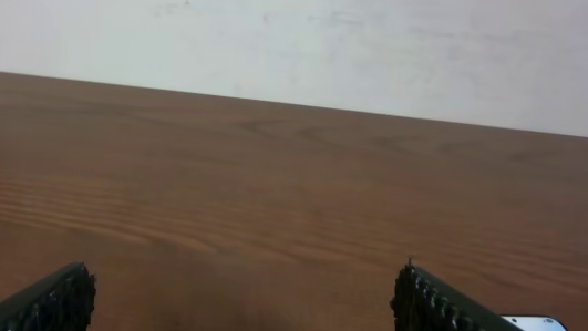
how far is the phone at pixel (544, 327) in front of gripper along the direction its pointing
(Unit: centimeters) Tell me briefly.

I'd say 12.1 cm.

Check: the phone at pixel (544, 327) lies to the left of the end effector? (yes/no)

no

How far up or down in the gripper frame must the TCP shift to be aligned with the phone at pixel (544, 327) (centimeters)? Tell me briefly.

Nudge it 17.0 cm down.

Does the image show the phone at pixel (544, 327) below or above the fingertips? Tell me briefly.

In the image, the phone at pixel (544, 327) is below the fingertips.

